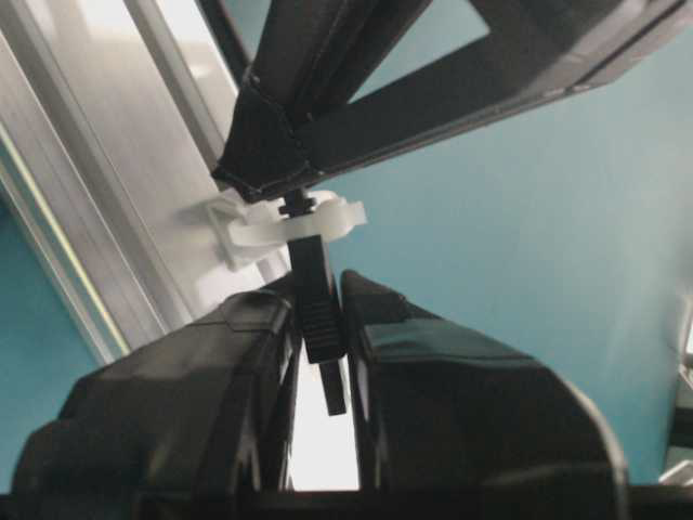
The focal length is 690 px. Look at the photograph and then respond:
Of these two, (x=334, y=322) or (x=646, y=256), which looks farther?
(x=646, y=256)

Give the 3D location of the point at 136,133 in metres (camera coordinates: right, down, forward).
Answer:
(-0.045, -0.028, 0.158)

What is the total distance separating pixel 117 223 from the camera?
15.4cm

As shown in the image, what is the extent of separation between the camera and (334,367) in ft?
0.515

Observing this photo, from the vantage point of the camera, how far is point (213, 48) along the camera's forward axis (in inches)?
6.66

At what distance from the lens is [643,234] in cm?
32.9

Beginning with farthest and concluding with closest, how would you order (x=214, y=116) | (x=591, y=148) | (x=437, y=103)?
(x=591, y=148) > (x=214, y=116) > (x=437, y=103)

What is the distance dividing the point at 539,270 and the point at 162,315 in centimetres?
17.8

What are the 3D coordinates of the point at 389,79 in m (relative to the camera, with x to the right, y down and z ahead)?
(0.020, -0.064, 0.250)

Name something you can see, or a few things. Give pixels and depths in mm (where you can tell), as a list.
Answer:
- plug [317, 290]: 153 mm
- white ring clip [284, 221]

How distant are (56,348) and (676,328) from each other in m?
0.293

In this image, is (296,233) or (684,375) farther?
(684,375)

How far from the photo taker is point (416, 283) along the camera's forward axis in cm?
24.5

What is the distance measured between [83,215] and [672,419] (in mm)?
294

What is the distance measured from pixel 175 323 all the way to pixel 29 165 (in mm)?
47

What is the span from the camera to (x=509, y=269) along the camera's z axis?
0.274 meters

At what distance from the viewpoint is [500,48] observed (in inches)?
3.33

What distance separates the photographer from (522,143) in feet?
0.938
